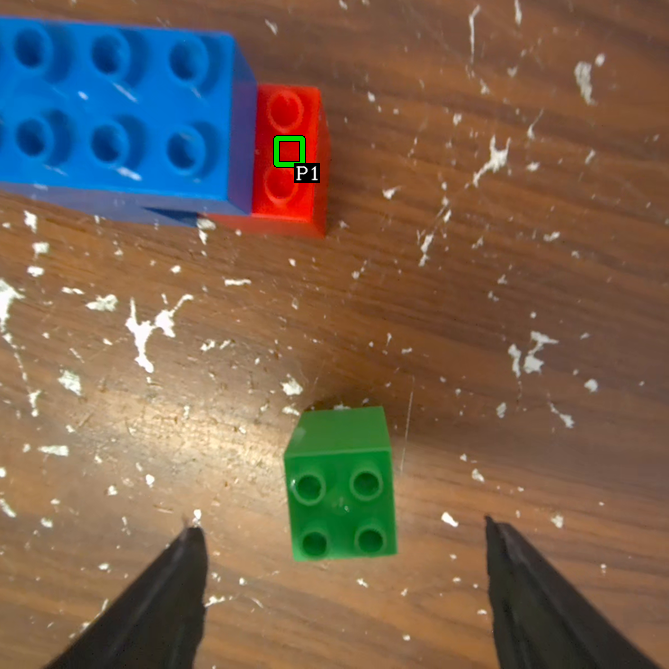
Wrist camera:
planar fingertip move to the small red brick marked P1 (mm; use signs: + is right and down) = (-13, -85)
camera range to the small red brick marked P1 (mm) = 98
